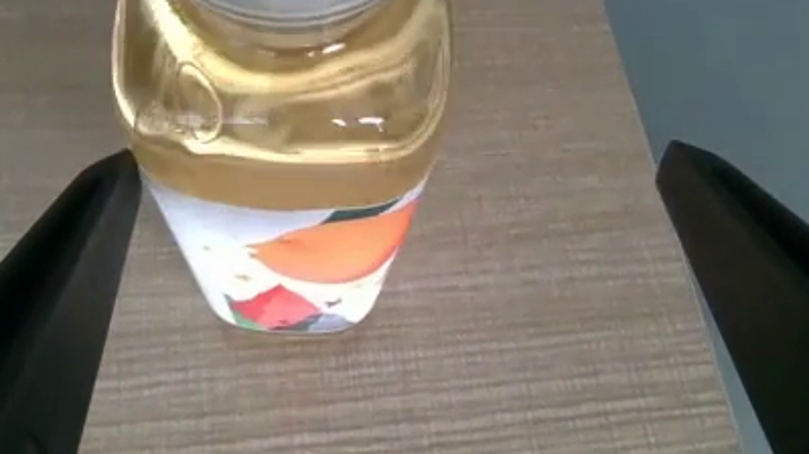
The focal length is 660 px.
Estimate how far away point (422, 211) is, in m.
0.262
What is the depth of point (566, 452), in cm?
22.9
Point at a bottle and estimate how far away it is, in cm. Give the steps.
Position in the image: (280, 144)
Opposite edges: (112, 87), (447, 87)
Span in the image = 447 - 112 = 335 px
Actual span ≈ 6.0 cm
Distance from the camera = focal length × actual span / span in the image = 660 × 6.0 / 335 = 11.8 cm
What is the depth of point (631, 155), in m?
0.281
